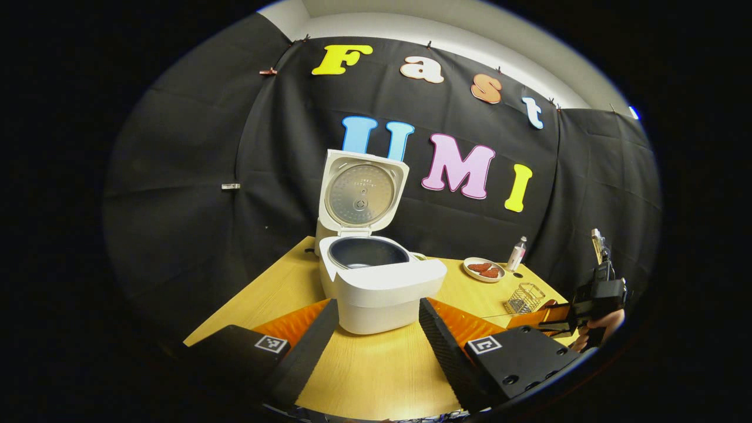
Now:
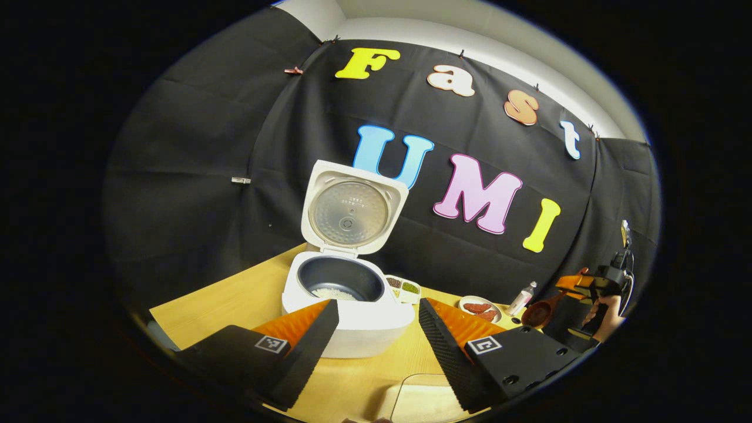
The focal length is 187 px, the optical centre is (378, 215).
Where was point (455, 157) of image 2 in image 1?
[434, 137]
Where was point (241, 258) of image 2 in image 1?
[245, 266]
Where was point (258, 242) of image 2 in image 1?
[259, 245]
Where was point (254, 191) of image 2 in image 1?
[245, 196]
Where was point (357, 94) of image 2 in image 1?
[336, 88]
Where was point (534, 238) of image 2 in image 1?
[513, 199]
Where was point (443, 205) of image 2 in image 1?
[430, 180]
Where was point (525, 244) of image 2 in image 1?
[507, 206]
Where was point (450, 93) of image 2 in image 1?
[422, 81]
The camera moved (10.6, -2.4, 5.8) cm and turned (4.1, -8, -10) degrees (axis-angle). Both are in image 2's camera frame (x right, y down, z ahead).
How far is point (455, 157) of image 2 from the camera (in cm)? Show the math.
In image 1: (434, 137)
Lens distortion: too large to triangulate
Depth by eye ≈ 66.5 cm
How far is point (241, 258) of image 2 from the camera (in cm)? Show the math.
In image 1: (245, 266)
Lens distortion: too large to triangulate
Depth by eye ≈ 82.3 cm
